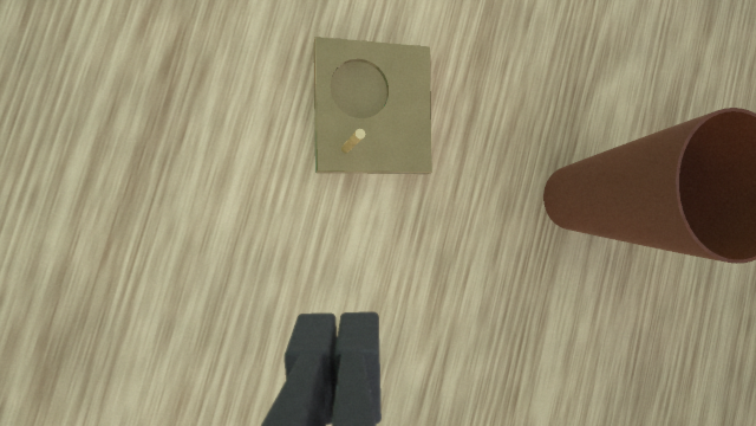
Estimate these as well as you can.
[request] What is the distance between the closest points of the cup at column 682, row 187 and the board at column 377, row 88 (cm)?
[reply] 8.4 cm
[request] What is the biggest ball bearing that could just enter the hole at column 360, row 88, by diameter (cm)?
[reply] 3.6 cm
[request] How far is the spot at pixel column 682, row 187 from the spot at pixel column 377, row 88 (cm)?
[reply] 18.8 cm
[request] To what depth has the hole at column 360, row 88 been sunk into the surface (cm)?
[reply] 0.4 cm
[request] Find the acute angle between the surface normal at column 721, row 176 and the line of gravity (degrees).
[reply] 84°
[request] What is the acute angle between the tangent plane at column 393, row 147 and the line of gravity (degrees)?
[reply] 90°
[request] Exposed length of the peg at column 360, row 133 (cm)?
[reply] 4.4 cm
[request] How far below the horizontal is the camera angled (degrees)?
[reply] 76°
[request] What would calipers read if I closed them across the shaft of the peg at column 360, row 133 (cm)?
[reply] 0.5 cm
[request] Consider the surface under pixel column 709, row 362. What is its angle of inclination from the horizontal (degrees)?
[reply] 0°
